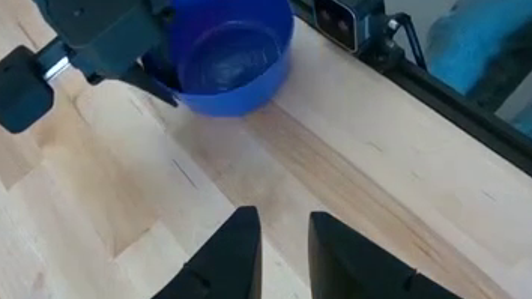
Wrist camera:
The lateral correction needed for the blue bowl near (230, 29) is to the left.
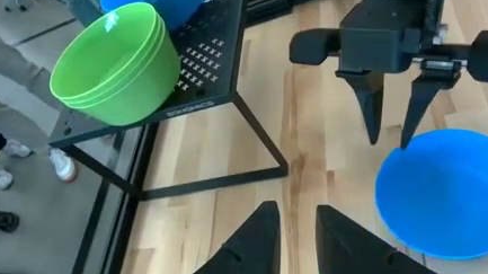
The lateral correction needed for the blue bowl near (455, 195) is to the right.
